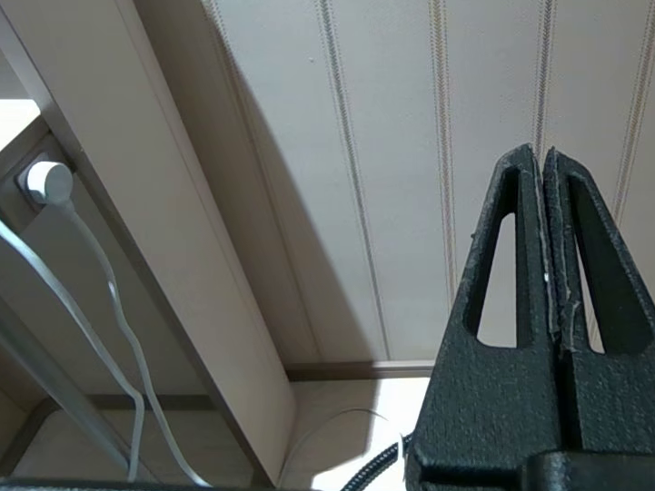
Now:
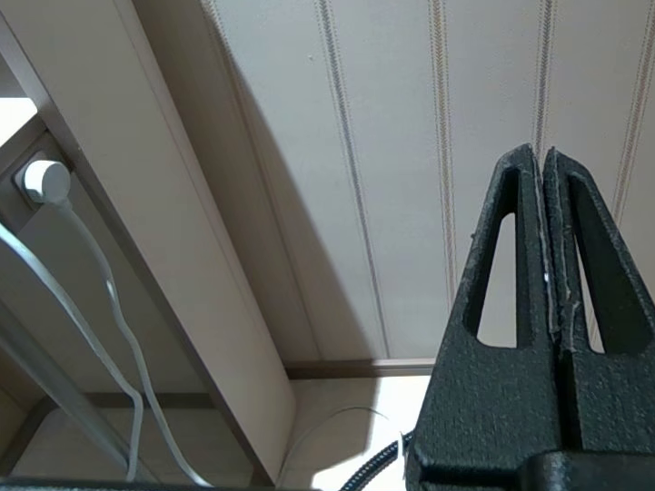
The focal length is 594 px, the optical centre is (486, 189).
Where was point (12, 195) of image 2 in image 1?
[15, 196]
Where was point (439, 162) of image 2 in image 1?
[439, 164]
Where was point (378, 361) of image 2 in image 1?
[378, 363]
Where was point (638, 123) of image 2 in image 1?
[637, 125]
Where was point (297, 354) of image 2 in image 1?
[297, 356]
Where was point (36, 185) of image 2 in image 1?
[39, 186]
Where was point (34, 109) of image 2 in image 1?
[38, 110]
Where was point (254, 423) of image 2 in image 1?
[255, 424]
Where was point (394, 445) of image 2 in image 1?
[394, 446]
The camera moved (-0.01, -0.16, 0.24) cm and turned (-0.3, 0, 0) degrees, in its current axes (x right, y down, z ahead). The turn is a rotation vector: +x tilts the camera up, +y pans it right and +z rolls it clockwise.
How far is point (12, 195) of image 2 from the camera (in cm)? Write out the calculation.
Same point in image 1: (15, 196)
Lens distortion: small
With the camera's turn undone = (15, 196) rotated by (0.3, 0, 0) degrees = (15, 193)
Parallax in x = 15 - 12 = 3 px, too small to triangulate
Estimated depth: about 44.8 cm
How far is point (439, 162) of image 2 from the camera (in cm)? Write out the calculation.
Same point in image 1: (439, 164)
Lens distortion: small
With the camera's turn undone = (439, 164) rotated by (0.3, 0, 0) degrees = (439, 161)
Parallax in y = 161 - 162 = -1 px, too small to triangulate
Estimated depth: about 77.1 cm
